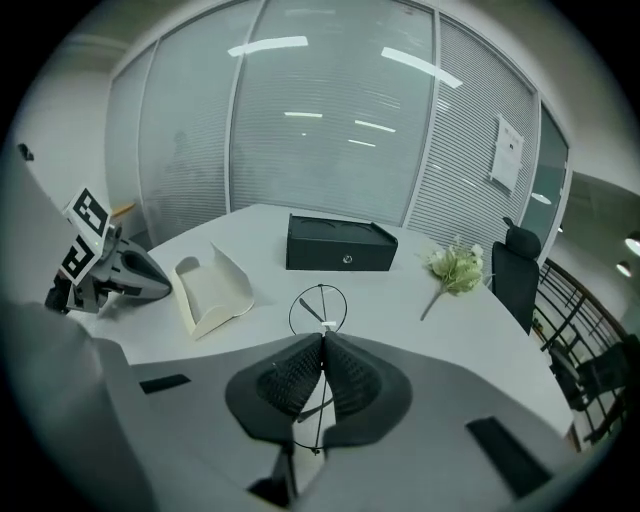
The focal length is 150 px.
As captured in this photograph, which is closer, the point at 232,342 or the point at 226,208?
the point at 232,342

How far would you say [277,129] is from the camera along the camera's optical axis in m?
0.66

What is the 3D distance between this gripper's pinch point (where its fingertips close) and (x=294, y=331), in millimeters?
96

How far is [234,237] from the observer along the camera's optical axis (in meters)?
0.40

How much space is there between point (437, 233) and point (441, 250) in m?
0.36

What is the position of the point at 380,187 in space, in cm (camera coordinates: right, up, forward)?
(32.2, 39.3, 77.0)

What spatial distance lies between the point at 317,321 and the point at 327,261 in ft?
0.44

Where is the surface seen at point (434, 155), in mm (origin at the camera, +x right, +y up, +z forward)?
(635, 583, 645)

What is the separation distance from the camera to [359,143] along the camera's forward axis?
671 mm

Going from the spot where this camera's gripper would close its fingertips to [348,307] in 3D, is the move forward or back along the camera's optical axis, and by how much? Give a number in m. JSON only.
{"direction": "forward", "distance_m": 0.134}

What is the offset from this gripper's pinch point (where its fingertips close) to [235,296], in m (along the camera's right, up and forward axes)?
(-0.132, -0.008, 0.111)

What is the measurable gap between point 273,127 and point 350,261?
2.803 ft

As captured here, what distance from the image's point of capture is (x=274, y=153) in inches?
28.34

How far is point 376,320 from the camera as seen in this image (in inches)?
8.73

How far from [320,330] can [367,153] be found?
33.64 inches

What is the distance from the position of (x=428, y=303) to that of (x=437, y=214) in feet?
2.67

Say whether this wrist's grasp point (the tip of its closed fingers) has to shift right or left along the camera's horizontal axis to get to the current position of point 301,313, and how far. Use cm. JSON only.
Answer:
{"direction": "left", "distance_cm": 2.5}

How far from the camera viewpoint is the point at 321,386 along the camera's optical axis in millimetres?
135

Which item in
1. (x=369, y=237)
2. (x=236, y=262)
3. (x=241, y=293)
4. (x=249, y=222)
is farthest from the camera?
(x=249, y=222)

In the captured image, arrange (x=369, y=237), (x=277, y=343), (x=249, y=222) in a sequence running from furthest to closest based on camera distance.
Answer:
(x=249, y=222)
(x=369, y=237)
(x=277, y=343)

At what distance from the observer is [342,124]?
630mm

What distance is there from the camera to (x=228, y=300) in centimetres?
20.8

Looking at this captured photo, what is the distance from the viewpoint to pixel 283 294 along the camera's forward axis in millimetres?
245

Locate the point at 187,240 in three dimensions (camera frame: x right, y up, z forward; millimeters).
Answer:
(-387, 50, 347)

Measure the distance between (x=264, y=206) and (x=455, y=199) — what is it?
1169 millimetres

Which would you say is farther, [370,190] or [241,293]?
[370,190]

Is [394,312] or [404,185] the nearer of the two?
[394,312]
